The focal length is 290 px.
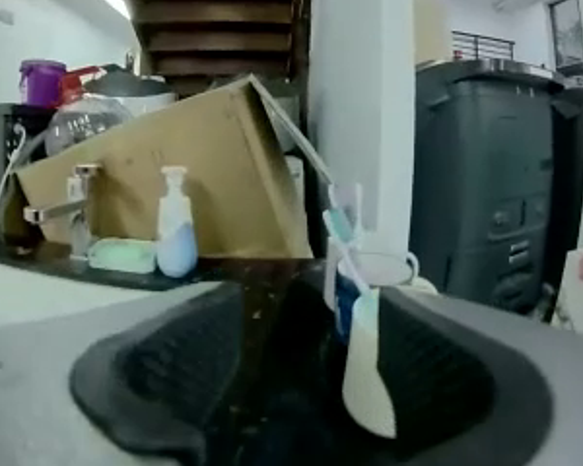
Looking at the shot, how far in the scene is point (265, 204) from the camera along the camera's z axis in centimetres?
49.7

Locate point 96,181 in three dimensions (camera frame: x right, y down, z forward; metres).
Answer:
(-0.350, -0.073, 0.473)

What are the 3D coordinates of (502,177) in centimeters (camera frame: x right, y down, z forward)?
(65.4, -13.6, 77.7)

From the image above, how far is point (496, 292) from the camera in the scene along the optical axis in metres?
0.88

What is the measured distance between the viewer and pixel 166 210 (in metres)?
0.43

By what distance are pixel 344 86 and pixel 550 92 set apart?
0.80 meters

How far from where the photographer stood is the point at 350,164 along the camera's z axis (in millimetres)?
1015

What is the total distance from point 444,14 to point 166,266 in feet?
7.49

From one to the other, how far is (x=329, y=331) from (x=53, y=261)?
1.542 ft

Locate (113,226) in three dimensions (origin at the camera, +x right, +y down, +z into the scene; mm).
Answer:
(-334, 2, 522)

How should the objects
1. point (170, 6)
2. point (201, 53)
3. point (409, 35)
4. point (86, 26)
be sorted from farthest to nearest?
point (86, 26), point (201, 53), point (170, 6), point (409, 35)

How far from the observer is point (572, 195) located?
89.5 centimetres

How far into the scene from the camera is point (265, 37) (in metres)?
1.89

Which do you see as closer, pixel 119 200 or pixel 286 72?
pixel 119 200

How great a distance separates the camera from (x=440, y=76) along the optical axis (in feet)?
2.43

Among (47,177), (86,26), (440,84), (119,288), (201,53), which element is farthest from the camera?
(86,26)

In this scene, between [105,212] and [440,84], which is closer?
[105,212]

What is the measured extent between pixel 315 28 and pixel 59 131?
1910 millimetres

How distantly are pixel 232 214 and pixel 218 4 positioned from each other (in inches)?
76.69

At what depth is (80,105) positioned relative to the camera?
593mm

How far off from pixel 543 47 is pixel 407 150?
4251mm

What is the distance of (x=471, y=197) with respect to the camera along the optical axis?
798 millimetres

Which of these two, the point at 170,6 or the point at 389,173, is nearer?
the point at 389,173
